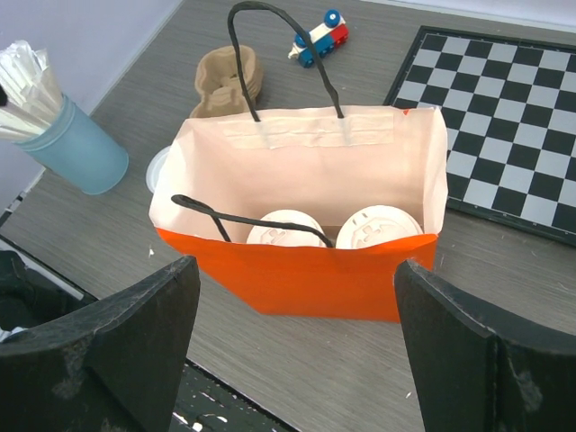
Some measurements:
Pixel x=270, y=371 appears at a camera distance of 49 cm.
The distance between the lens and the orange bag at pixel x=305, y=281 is 34 cm.
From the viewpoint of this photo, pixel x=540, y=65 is 56 cm away.
